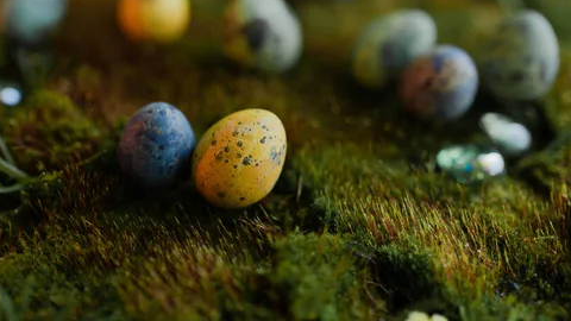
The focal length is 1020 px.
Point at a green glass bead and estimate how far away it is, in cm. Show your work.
Location: (470, 162)
Endpoints: (437, 159), (503, 164)
Size in the image = √((503 - 437)² + (164 - 159)²) = 66 px
Actual size ≈ 2.0 cm
Depth = focal length × actual size / size in the image = 1020 × 2.0 / 66 = 30.9 cm
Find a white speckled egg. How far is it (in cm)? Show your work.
Location: (520, 57)
Endpoints: (504, 99), (538, 12)
Size in the image = √((538 - 504)² + (99 - 12)²) = 93 px
Actual size ≈ 3.0 cm
Depth = focal length × actual size / size in the image = 1020 × 3.0 / 93 = 32.9 cm
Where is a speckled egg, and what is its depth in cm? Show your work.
Location: (239, 158)
Endpoints: (207, 201), (274, 114)
Size in the image = √((274 - 207)² + (201 - 114)²) = 110 px
Actual size ≈ 3.1 cm
Depth = focal length × actual size / size in the image = 1020 × 3.1 / 110 = 28.7 cm
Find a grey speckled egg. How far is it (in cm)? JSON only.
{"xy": [262, 30], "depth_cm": 35.2}
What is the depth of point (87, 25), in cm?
39.8
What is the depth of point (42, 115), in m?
0.33
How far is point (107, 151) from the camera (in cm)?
30.7
